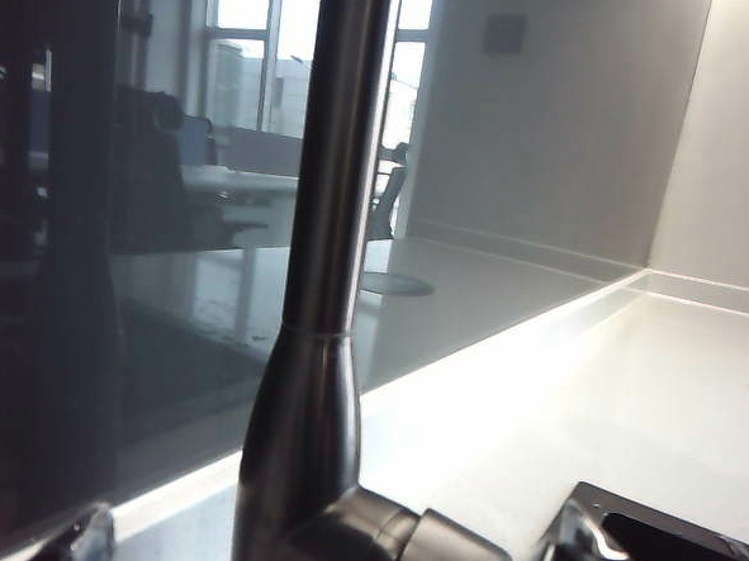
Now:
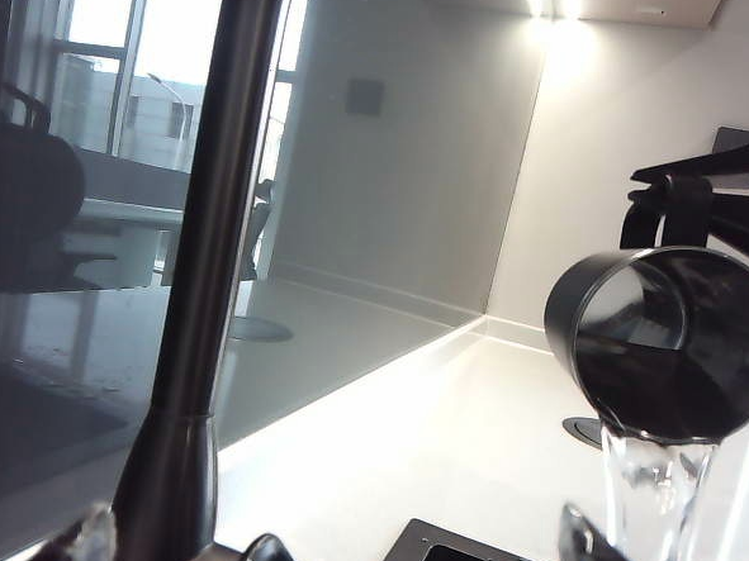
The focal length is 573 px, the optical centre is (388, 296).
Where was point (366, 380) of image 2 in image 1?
[516, 334]
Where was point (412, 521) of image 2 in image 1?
[579, 484]
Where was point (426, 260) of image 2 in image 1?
[580, 202]
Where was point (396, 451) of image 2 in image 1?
[552, 410]
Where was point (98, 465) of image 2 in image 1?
[240, 402]
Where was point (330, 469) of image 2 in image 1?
[480, 425]
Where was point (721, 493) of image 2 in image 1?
out of view
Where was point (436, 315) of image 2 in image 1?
[588, 270]
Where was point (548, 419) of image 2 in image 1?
[734, 382]
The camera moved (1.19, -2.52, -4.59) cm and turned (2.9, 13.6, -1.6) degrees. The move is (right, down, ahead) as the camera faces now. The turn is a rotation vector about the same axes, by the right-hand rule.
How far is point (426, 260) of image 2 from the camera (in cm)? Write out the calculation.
In image 1: (580, 202)
Lens distortion: small
Without the rotation = (580, 202) rotated by (-2.9, -13.6, 1.6) degrees = (439, 239)
Parallax in y = 239 - 260 = -21 px
Pixels from centre = 239 - 296 = -57 px
Depth = (focal length × move down - pixels from centre × move ahead) / parallax = (573 × (-2.52) - (-57) × (-4.59)) / (-21) = (-1443.96 - 261.63) / (-21) = -1705.59 / (-21) = 81.2 cm
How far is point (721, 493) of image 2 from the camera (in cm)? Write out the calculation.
In image 1: out of view, so can't triangulate
Depth ≈ 68.4 cm
